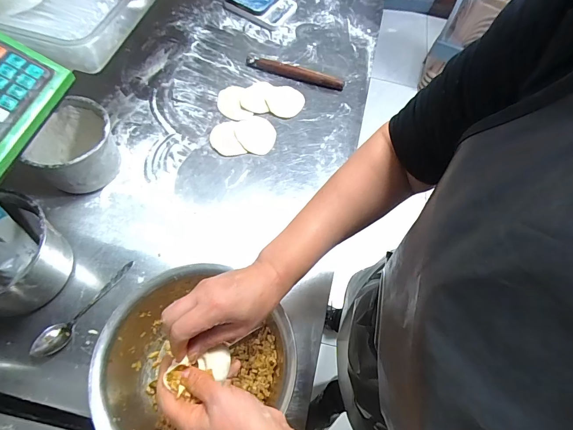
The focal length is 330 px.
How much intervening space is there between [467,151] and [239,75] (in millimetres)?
732

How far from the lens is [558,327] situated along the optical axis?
0.162 meters

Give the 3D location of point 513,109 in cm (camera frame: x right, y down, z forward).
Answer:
(14.1, -6.5, 20.6)

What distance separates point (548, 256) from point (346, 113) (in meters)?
0.699

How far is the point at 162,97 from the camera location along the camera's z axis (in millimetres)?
793

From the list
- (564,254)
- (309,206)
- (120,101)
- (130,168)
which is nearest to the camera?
(564,254)

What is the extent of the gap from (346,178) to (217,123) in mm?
475

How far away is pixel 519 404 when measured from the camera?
17.4cm

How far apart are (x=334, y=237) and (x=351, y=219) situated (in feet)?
0.093

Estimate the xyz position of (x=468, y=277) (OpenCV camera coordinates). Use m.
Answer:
(0.113, 0.039, 0.206)

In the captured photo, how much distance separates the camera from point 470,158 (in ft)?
0.758

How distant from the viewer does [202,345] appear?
0.347 meters

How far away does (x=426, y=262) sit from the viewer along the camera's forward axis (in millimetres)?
244

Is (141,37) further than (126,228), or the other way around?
(141,37)

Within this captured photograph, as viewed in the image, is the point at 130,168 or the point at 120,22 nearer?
the point at 120,22

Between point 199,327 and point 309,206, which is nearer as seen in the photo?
point 199,327

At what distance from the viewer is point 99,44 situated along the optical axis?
46.1 centimetres

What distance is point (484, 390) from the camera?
189 millimetres

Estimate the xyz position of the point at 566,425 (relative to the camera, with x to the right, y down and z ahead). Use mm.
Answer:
(132, 99, 157)

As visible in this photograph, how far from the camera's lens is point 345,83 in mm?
848

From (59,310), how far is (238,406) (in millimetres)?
424

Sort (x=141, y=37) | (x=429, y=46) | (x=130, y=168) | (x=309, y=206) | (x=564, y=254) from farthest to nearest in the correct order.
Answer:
(x=429, y=46), (x=141, y=37), (x=130, y=168), (x=309, y=206), (x=564, y=254)

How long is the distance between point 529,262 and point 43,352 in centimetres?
61.1
